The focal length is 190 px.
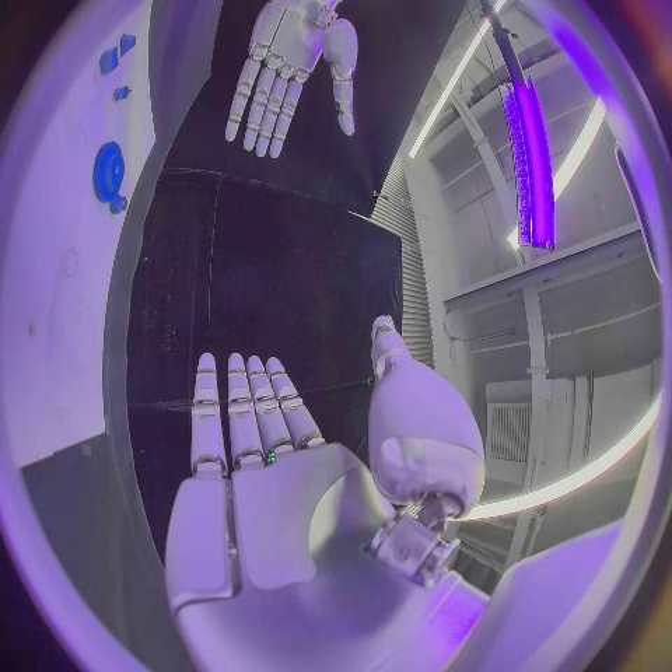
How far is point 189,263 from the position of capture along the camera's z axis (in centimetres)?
60.3

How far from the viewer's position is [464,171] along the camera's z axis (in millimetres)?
1658

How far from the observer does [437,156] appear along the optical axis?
1.87 metres

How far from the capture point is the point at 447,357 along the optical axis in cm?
156.6

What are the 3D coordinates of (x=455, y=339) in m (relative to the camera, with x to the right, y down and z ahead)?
(1.269, 0.036, 1.653)

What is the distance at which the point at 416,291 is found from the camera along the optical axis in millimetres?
1390

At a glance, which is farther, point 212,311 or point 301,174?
point 301,174

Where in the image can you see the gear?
(108, 172)

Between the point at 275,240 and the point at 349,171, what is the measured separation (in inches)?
20.05

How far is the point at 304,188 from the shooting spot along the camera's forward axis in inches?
33.92

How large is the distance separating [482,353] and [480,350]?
0.04 meters

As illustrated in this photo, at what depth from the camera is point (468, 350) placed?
1.80 meters

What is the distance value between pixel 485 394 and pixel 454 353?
0.65m

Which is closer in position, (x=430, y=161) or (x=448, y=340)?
(x=448, y=340)

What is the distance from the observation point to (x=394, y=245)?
120.2 cm

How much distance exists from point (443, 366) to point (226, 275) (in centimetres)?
172.0

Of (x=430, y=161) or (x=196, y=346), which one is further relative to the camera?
(x=430, y=161)

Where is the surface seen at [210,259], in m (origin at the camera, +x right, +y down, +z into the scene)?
(-0.478, -0.243, 0.648)
